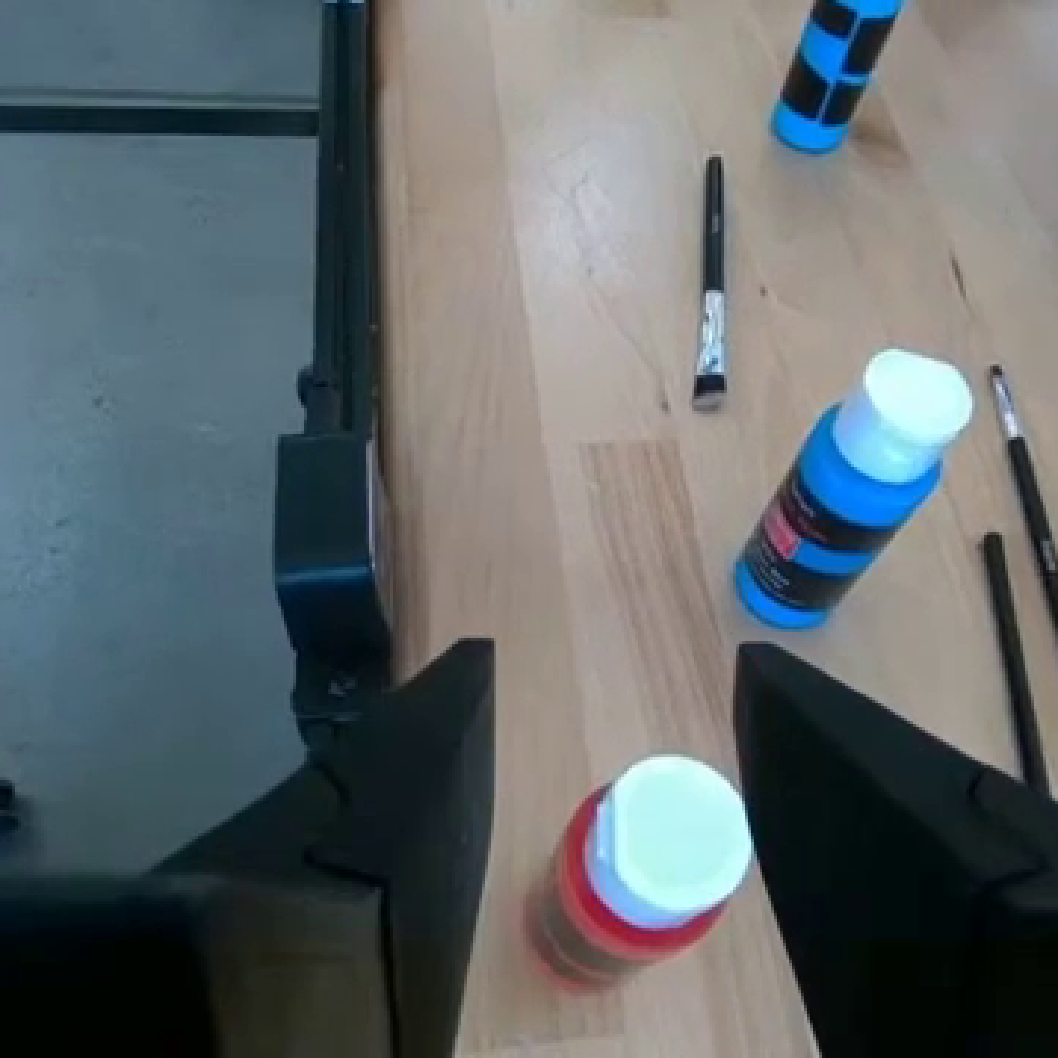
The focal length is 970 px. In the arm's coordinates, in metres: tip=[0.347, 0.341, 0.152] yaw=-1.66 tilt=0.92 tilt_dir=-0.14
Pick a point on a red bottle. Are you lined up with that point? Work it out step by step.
Red bottle: at (645, 861)
Where the gripper would land if lowered straight down: (562, 864)
Error right in the picture ≈ 0.011 m
Error up in the picture ≈ -0.005 m
Picture right, in the arm's axes = (cos(yaw), sin(yaw)) = (cos(-1.66), sin(-1.66)) = (-0.089, -0.996)
Picture up, in the arm's axes = (-sin(yaw), cos(yaw)) = (0.996, -0.089)
Move = error right × picture right + error up × picture up = 0.011 × (-0.089, -0.996) + (-0.005) × (0.996, -0.089) = (-0.006, -0.011) m
Goal = tip + move = (0.347, 0.341) + (-0.006, -0.011) = (0.341, 0.330) m
Length of the move = √((-0.006)² + (-0.011)²) = 0.013 m
Lined up (within 0.02 m)? 0.013 < 0.02, so yes
